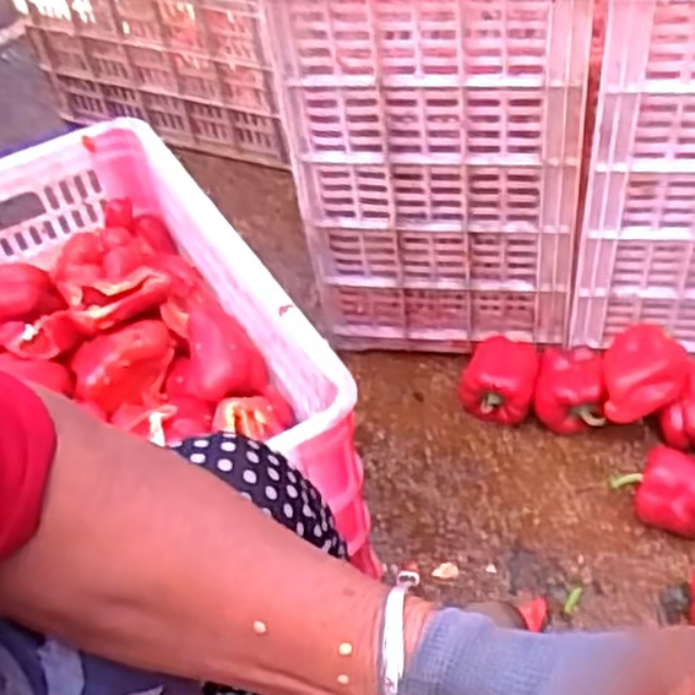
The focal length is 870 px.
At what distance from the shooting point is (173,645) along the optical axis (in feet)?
1.056

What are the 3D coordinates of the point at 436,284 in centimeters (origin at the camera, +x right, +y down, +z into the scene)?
(10.6, -7.1, 100.7)

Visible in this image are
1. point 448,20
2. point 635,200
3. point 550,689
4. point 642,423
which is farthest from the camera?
point 642,423

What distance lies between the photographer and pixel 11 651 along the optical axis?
378mm

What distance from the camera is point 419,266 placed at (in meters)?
0.994

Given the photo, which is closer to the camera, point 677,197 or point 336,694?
point 336,694

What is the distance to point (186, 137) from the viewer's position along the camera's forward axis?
1478mm

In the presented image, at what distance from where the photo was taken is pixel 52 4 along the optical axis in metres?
1.436

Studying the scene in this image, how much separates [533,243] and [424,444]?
0.882ft

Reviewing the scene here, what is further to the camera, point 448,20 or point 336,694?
point 448,20

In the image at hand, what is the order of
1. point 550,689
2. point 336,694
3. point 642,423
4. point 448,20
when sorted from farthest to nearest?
1. point 642,423
2. point 448,20
3. point 336,694
4. point 550,689

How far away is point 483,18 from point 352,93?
145 millimetres

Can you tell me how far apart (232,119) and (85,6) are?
0.270 meters

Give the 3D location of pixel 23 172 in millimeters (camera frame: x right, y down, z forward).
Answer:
(-347, -187, 990)

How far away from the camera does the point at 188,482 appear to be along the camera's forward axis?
342mm

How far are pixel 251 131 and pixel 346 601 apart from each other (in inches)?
47.49

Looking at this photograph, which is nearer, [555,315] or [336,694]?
[336,694]

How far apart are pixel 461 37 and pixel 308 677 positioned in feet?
2.114

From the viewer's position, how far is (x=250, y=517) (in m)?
0.332

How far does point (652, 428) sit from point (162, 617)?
0.759 m

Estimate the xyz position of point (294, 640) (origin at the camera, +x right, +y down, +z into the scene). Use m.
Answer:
(-0.018, 0.102, 0.299)

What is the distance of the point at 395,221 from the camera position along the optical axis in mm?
950

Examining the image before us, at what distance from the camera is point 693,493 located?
33.23 inches
